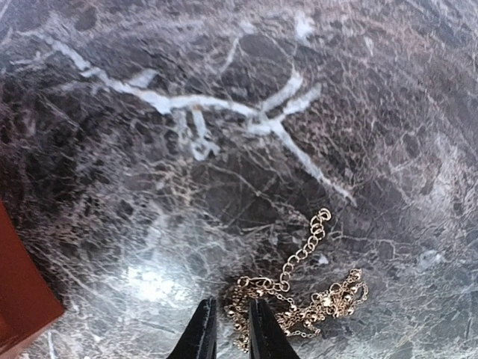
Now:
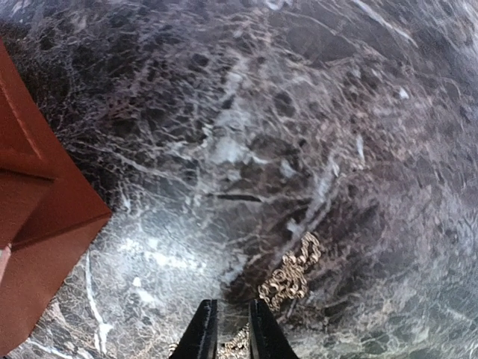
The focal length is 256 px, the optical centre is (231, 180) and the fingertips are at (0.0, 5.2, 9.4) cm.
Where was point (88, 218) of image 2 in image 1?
[47, 321]
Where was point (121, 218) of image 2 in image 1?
[72, 316]
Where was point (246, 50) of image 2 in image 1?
[166, 206]
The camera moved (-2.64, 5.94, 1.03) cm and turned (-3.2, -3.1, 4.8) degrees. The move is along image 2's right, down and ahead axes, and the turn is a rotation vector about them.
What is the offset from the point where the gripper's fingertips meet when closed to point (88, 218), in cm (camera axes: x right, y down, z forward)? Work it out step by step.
Match in image 1: (47, 321)
Lens distortion: too large to triangulate
Estimated depth ≈ 9.2 cm
Right of the camera ≈ -5.8 cm
Down from the camera ≈ 1.6 cm
From the fingertips = (right, down, depth) − fingertips = (-5.8, 1.6, 9.2) − (0.0, 5.2, 9.4) = (-5.8, -3.6, -0.2) cm
Between the fingers? no
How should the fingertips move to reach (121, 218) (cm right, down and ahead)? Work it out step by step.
Match in image 1: (72, 316)
Lens distortion: too large to triangulate
Estimated depth ≈ 11.0 cm
Right of the camera ≈ -5.1 cm
Down from the camera ≈ 1.8 cm
From the fingertips = (right, down, depth) − fingertips = (-5.1, 1.8, 11.0) − (0.0, 5.2, 9.4) = (-5.1, -3.4, 1.6) cm
Between the fingers? no
